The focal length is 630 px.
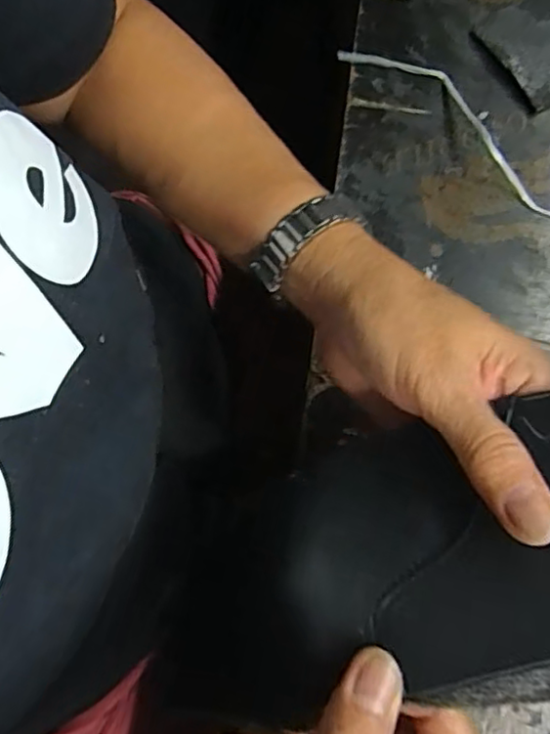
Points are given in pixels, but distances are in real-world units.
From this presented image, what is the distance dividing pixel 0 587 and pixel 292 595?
0.100m

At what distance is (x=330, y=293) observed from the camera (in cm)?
25.8

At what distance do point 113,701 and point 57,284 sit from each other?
310 millimetres

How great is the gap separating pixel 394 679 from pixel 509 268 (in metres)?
0.223

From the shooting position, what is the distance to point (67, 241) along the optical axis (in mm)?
230

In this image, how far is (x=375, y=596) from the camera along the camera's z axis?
232 mm

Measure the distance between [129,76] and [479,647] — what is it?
277 millimetres

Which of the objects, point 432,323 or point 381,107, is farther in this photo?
point 381,107

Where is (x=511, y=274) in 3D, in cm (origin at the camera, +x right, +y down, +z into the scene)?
(13.4, -5.5, 35.2)

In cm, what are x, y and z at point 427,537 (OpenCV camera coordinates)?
(5.3, 5.6, 23.0)

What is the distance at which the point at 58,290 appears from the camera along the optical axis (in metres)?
0.224

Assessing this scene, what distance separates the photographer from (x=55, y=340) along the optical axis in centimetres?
22.9

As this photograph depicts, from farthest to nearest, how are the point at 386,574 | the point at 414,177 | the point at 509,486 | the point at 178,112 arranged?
the point at 414,177 → the point at 178,112 → the point at 386,574 → the point at 509,486

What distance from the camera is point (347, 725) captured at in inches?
8.48

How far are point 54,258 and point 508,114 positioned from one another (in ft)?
0.944

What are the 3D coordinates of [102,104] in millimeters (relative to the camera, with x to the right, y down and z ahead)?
(-85, -131, 295)

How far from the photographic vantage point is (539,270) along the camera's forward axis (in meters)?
0.351

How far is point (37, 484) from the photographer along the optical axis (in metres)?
0.244

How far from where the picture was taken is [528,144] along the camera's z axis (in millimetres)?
358

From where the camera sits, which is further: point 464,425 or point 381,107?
point 381,107

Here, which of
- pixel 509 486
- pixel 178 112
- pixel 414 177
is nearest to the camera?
pixel 509 486

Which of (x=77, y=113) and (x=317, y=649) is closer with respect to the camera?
(x=317, y=649)

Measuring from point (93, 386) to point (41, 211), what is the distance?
7.2cm
